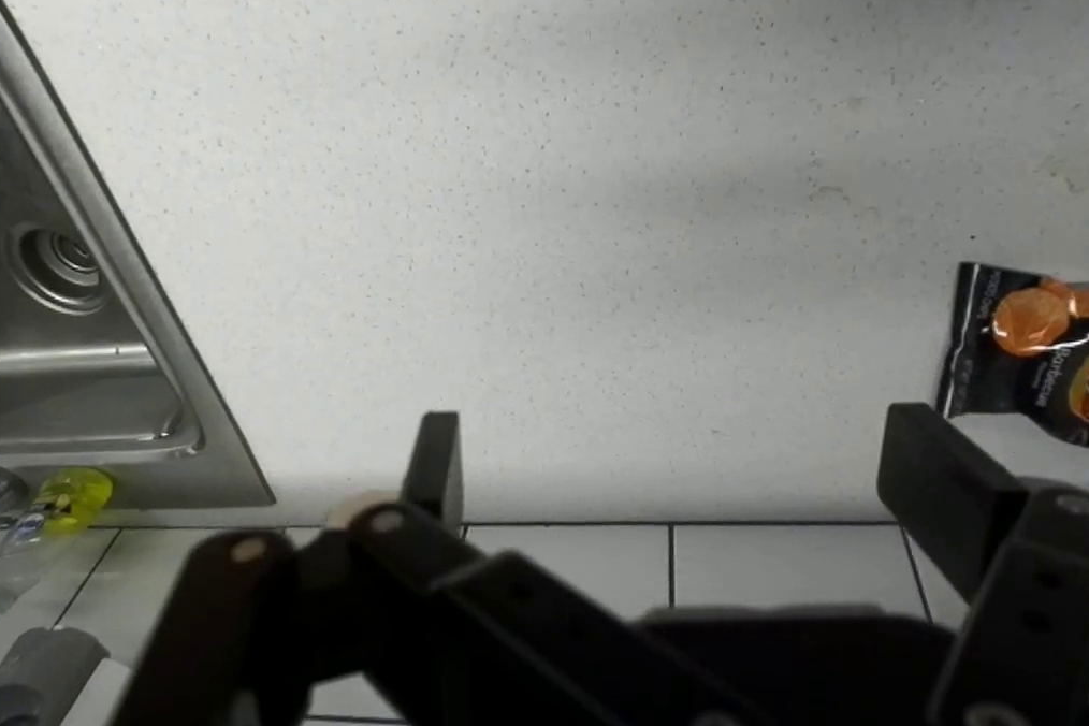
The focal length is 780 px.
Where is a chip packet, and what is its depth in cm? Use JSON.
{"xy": [1077, 353], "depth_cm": 51.7}
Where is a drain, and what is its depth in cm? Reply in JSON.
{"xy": [51, 259], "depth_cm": 84.7}
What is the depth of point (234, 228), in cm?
60.5
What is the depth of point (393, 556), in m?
0.106
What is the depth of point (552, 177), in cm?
54.0
